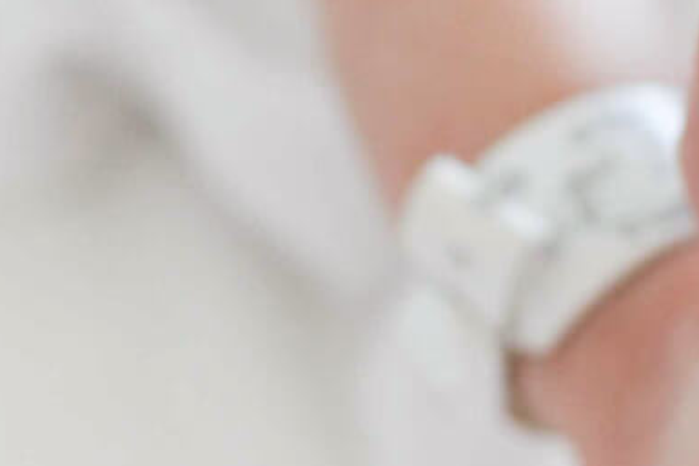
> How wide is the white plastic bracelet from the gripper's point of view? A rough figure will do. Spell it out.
twenty millimetres
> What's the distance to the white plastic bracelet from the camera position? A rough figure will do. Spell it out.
three hundred twenty-three millimetres
